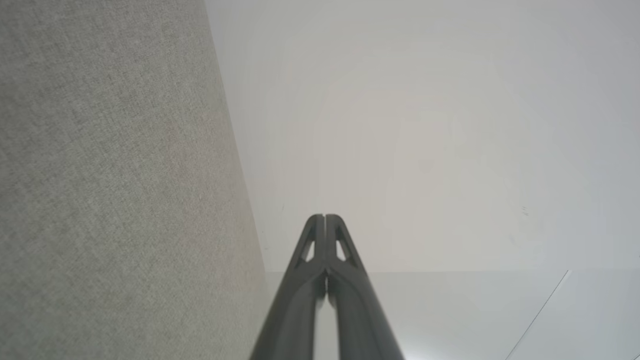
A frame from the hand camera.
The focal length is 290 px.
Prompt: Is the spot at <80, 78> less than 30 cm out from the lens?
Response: yes

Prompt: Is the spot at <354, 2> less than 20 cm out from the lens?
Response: no

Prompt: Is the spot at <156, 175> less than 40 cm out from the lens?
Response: yes

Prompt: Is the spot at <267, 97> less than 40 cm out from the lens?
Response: no

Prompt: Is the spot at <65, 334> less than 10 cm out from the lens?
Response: no

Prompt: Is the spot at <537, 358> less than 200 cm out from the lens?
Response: yes

